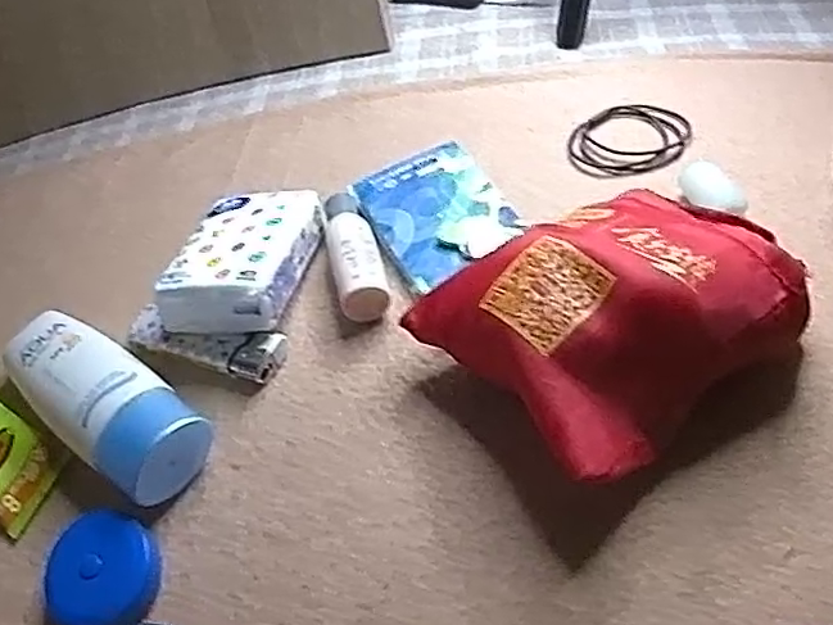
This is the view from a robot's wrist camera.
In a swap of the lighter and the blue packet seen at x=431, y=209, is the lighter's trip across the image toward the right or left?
Right
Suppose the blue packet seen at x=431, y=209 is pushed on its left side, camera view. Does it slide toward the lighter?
No
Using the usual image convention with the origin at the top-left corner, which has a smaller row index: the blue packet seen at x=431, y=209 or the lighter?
The blue packet
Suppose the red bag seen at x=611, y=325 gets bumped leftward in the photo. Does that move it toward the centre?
Yes
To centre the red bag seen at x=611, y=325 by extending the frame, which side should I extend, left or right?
Right
